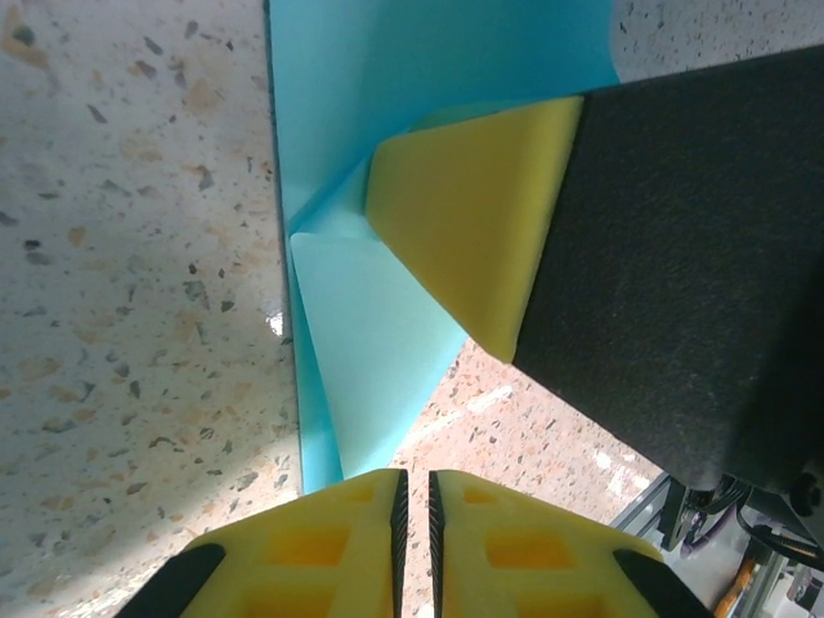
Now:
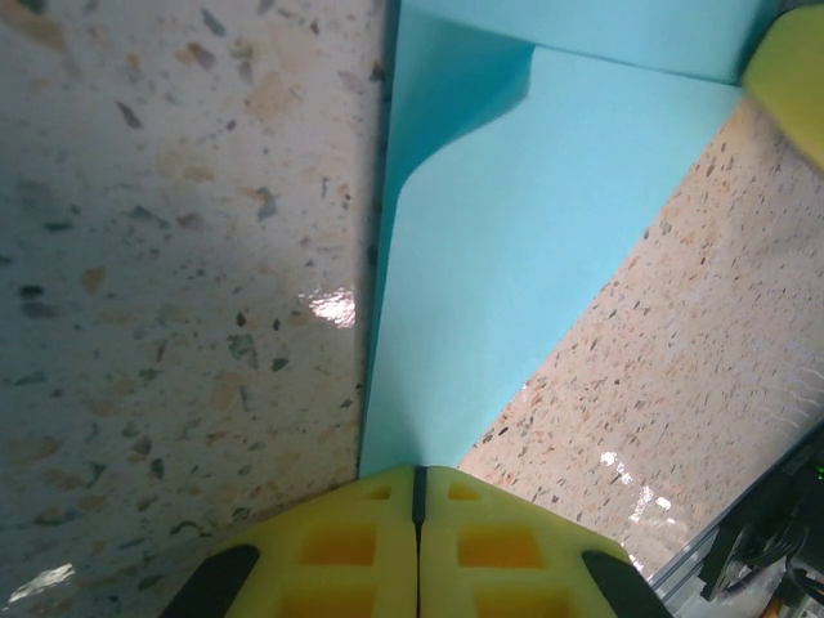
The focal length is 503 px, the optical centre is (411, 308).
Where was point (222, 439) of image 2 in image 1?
[185, 367]
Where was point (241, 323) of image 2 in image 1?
[193, 272]
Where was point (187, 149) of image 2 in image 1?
[141, 138]
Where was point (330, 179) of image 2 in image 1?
[253, 158]
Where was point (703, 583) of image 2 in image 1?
[662, 535]
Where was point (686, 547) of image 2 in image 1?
[639, 498]
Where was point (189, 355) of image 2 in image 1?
[154, 297]
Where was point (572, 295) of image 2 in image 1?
hidden
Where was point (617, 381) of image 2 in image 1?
hidden
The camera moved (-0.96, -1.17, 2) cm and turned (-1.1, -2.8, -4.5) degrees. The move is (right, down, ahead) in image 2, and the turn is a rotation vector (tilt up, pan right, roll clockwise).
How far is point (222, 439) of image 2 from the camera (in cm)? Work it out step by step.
Same point in image 1: (185, 367)
Lens distortion: small
Without the rotation = (185, 367) rotated by (1.1, 2.8, 4.5) degrees = (211, 340)
Disparity in y = 340 - 439 = -99 px
Pixels from centre = 340 - 308 = 32 px
Depth = (focal length * move down - pixels from centre * move ahead) / disparity = (503 * (-1.17) - 32 * 2) / (-99) = (-588.51 - 64) / (-99) = -652.51 / (-99) = 6.6 cm
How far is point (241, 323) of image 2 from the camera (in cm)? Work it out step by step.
Same point in image 1: (193, 272)
Lens distortion: small
Without the rotation = (193, 272) rotated by (1.1, 2.8, 4.5) degrees = (225, 247)
Disparity in y = 247 - 323 = -76 px
Pixels from centre = 247 - 308 = -61 px
Depth = (focal length * move down - pixels from centre * move ahead) / disparity = (503 * (-1.17) - (-61) * 2) / (-76) = (-588.51 - (-122)) / (-76) = -466.51 / (-76) = 6.1 cm
